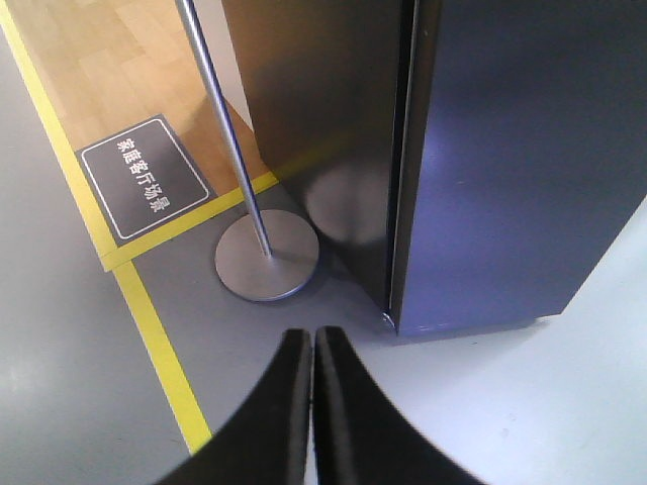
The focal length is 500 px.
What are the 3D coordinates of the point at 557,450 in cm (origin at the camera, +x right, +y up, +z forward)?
(47.5, -44.6, 97.7)

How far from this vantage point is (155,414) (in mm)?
1088

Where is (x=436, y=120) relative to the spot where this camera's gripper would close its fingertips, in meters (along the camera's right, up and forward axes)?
(0.144, 0.147, 0.463)

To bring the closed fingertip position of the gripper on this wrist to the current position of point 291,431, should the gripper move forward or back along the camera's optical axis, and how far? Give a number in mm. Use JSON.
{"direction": "back", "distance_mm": 52}

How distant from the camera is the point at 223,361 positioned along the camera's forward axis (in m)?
1.14

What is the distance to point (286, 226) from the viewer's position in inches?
50.74

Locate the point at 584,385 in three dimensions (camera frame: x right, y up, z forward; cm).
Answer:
(56.0, -34.0, 103.7)

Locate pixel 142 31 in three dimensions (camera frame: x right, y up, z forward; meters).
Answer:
(-0.651, 0.722, 1.916)

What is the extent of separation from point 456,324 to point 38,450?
0.94 meters

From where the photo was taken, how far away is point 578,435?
3.237 feet

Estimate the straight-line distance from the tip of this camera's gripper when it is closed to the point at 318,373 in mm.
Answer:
7

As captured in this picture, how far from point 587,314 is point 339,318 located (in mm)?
553

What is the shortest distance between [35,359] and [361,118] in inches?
38.74

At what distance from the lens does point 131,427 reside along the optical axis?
1.08 meters

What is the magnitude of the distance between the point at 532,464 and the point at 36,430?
1.03m

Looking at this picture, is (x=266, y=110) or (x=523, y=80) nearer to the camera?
(x=523, y=80)

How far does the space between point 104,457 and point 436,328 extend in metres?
0.75

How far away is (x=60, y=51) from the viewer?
6.251 feet

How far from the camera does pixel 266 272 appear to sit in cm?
122.2

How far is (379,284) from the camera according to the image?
1037mm

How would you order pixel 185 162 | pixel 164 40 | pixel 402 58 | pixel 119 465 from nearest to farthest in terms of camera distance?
pixel 402 58, pixel 119 465, pixel 185 162, pixel 164 40

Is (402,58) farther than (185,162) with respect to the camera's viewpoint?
No

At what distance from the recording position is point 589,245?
87.5 centimetres

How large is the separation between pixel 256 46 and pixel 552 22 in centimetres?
60.3

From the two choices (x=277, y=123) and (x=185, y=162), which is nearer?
(x=277, y=123)

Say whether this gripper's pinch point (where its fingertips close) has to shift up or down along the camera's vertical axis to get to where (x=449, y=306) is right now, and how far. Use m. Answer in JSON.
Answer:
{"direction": "down", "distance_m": 0.146}

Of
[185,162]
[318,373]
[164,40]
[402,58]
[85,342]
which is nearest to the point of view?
[318,373]
